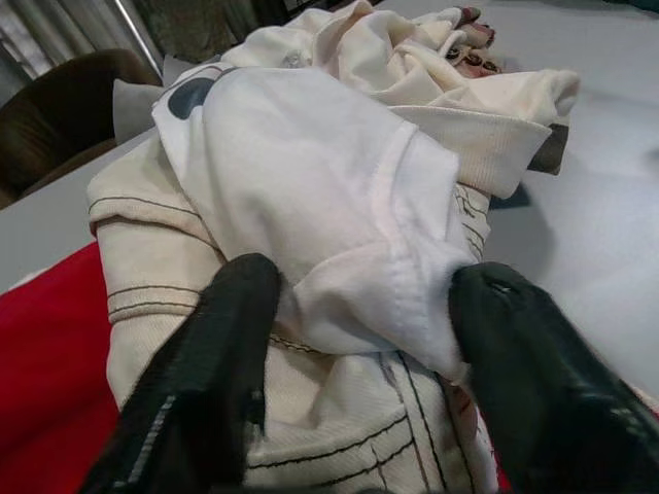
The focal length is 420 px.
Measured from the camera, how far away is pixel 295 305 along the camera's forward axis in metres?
0.103

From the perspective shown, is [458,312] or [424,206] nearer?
[458,312]

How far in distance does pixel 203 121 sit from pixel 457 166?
0.090 metres

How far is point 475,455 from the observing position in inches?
3.65

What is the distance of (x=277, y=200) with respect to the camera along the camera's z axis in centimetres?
10.8

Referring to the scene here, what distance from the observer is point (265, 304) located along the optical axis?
0.091 m

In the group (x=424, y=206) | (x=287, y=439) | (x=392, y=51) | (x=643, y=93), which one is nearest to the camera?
(x=287, y=439)

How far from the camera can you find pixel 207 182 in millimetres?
138

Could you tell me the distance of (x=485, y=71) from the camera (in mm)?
262

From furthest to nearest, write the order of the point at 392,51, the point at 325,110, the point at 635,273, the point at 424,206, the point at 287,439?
the point at 392,51 → the point at 635,273 → the point at 325,110 → the point at 424,206 → the point at 287,439

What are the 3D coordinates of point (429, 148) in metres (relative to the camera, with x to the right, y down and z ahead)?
(0.031, -0.032, 0.131)

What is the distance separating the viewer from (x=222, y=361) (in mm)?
64

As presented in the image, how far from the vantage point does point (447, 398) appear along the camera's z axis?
9.2 cm

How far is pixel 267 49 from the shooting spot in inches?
12.03

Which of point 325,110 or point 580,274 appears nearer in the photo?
point 325,110

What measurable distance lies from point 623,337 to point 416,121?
123mm

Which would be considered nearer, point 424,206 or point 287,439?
point 287,439

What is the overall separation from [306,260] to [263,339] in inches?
0.87

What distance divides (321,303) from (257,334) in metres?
0.017

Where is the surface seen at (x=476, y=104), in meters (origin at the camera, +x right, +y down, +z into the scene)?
(0.064, -0.065, 0.186)

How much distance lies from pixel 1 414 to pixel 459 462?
139mm

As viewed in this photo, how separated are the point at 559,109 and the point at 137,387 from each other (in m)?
0.222

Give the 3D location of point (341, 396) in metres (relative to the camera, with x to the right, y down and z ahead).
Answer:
(0.002, 0.032, 0.090)
